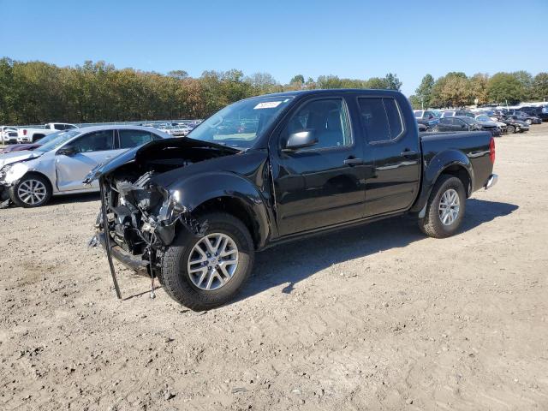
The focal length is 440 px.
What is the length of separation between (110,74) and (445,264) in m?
65.3

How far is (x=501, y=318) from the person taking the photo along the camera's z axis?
12.3 feet

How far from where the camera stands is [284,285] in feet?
14.9

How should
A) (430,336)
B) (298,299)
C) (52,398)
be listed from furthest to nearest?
1. (298,299)
2. (430,336)
3. (52,398)

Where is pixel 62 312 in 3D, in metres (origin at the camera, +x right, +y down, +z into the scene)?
(-1.93, 0.98, 4.02)

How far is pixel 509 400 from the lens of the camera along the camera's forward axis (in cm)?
270

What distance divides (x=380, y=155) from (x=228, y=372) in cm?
310

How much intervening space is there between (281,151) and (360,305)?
64.8 inches

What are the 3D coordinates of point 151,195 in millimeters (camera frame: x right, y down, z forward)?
(-1053, -84, 3779)

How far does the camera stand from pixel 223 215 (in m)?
4.00

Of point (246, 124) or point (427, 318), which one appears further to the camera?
point (246, 124)

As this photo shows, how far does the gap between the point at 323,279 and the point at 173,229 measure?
1.78 metres

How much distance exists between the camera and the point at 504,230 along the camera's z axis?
6441mm

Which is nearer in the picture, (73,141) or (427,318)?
(427,318)

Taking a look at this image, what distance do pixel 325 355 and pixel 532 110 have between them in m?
57.6

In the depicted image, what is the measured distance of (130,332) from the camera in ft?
11.9

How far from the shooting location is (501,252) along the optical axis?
5484 mm

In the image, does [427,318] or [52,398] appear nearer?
[52,398]

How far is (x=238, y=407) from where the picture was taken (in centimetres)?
271

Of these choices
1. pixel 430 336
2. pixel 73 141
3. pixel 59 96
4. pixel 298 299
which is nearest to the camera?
pixel 430 336

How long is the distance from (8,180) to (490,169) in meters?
8.92

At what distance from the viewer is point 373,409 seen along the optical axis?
266 centimetres

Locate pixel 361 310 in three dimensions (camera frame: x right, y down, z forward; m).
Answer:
(0.78, 0.94, 3.94)
